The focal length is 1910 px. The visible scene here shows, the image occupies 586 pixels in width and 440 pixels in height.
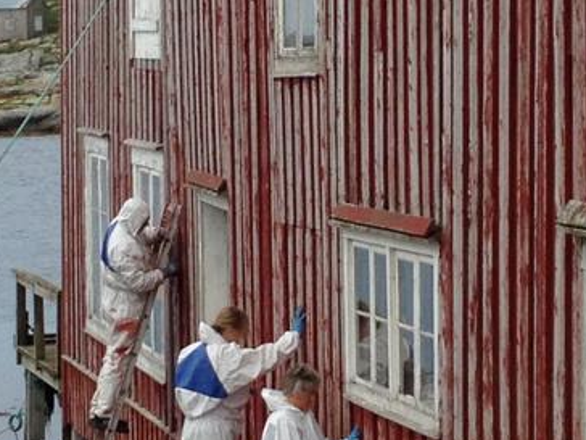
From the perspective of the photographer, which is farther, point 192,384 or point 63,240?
point 63,240

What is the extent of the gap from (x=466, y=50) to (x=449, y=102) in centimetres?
35

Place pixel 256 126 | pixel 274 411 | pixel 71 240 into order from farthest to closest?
pixel 71 240 > pixel 256 126 > pixel 274 411

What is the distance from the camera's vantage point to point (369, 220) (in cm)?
1191

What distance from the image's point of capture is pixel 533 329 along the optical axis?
392 inches

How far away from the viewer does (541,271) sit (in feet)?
32.3

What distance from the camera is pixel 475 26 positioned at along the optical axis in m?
10.5

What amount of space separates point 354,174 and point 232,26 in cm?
295

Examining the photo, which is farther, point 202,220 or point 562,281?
point 202,220

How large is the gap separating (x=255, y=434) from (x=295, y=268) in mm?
1769

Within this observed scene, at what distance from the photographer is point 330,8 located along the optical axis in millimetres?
12550

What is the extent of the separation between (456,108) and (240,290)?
173 inches

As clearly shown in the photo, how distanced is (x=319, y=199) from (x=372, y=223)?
1127 mm

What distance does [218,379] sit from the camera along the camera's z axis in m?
13.1

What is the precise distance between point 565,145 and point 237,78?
5448mm

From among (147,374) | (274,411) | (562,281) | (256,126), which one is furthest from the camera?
(147,374)

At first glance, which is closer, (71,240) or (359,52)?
(359,52)

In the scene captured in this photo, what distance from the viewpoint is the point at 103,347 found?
1885cm

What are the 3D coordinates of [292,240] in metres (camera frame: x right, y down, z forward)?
(-0.01, 0.15, 13.51)

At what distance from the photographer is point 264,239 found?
14.2m

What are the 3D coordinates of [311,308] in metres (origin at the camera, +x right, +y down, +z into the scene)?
(0.13, 0.61, 13.19)

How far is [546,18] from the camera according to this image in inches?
383

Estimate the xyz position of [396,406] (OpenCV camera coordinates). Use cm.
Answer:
(64, 115, 1174)
